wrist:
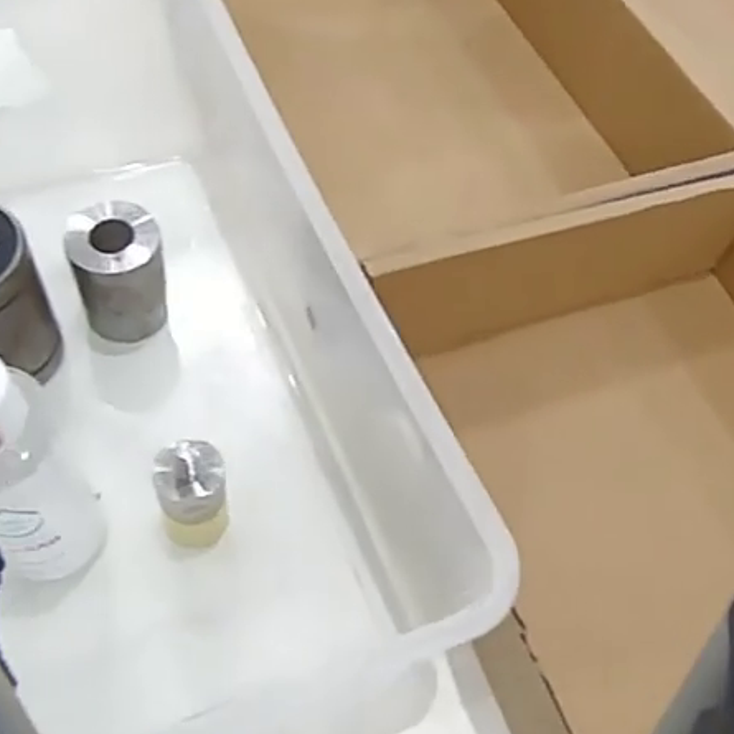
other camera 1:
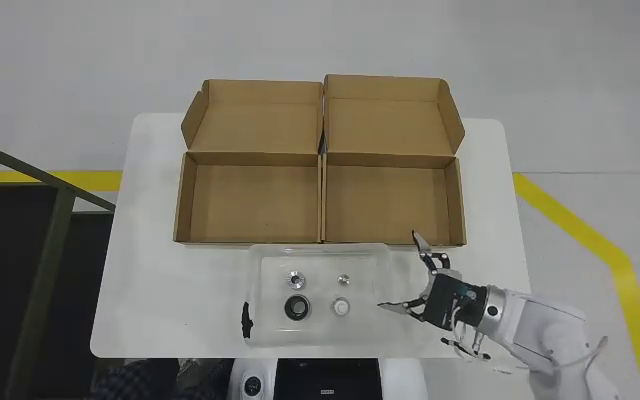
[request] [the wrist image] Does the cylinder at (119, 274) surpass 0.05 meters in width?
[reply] No.
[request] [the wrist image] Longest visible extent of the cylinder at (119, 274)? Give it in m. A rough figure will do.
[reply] At its longest, the cylinder at (119, 274) measures roughly 0.06 meters.
